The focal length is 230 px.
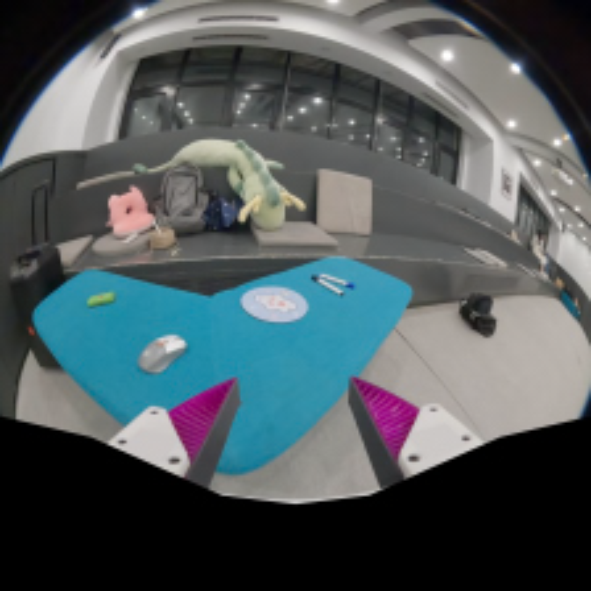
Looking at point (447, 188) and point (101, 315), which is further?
point (447, 188)

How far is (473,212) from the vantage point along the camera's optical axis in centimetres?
292.6

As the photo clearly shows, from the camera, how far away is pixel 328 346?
552mm

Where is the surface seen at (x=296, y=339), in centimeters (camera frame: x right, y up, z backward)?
(0.2, -10.9, -56.3)

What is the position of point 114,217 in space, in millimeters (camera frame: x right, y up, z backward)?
(-1095, 465, -1004)

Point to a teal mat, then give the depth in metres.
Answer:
(251, 339), 0.540 metres

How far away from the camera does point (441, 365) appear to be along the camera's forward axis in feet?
3.67

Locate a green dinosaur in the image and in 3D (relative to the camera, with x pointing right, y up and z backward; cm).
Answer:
[244,175], at (-31.3, 72.0, -124.0)

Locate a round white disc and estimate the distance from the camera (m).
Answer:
[273, 304], 0.677 m

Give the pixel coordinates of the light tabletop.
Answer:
[489,383]

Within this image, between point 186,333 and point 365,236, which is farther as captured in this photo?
point 365,236

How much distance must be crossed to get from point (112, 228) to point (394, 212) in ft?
7.38

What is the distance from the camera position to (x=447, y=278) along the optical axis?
158.8cm

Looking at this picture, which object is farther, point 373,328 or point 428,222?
point 428,222

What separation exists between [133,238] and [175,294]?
65.7 centimetres

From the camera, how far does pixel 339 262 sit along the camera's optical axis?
1.08 m

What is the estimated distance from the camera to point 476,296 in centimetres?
155.8

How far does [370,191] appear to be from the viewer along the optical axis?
5.335 ft

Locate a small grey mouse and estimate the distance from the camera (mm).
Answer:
(164,349), 426 mm

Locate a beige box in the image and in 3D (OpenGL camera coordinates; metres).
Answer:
[346,193], at (0.378, 0.745, -1.570)

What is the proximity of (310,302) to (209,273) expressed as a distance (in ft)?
1.70

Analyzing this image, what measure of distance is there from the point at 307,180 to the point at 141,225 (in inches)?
44.92

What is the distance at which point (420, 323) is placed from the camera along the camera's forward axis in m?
1.49
